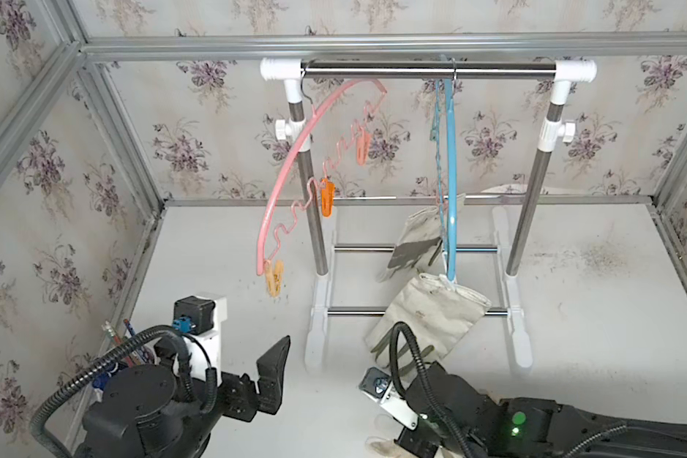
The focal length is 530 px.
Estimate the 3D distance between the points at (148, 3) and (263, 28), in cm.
19.5
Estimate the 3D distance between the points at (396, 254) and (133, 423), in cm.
60.3
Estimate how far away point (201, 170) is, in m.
1.212
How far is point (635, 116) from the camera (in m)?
1.134
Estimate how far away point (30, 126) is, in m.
0.795
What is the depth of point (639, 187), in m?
1.276
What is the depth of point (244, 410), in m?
0.568
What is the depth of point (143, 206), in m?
1.230
